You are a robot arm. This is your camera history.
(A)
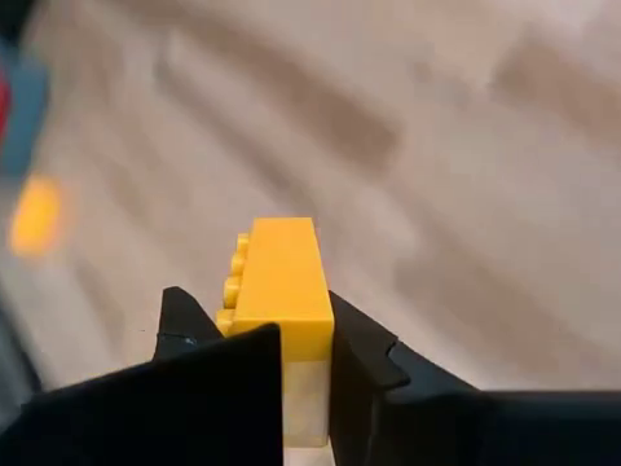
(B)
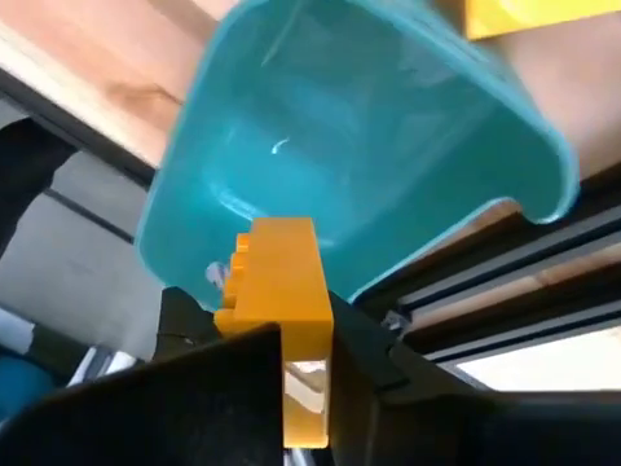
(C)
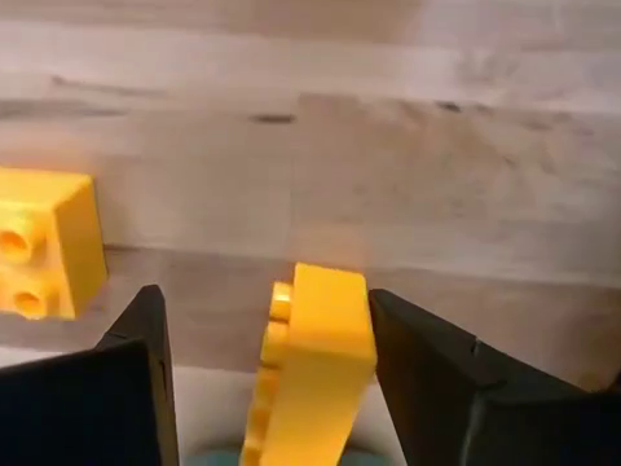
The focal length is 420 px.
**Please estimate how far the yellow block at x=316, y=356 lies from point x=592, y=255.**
3.1 inches

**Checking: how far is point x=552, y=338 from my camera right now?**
5.1 inches

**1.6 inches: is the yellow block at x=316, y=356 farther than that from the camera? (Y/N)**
Y

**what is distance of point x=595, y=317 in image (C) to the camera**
4.9 inches

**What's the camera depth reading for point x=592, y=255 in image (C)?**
4.6 inches

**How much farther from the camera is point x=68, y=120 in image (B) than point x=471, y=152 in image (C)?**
4.3 inches

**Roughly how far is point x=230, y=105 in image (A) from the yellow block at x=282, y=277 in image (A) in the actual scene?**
10.0 inches

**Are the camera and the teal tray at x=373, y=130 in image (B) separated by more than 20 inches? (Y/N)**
N

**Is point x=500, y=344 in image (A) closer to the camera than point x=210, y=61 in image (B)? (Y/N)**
N

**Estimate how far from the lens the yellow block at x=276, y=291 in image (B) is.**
3.8 inches

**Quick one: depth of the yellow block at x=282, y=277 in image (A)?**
4.2 inches

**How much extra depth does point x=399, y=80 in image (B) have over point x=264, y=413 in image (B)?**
3.6 inches

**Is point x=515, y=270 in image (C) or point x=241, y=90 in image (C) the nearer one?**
point x=241, y=90 in image (C)

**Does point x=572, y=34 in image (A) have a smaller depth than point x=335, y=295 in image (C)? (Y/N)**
N

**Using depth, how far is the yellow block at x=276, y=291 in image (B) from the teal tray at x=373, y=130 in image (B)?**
4.0 inches

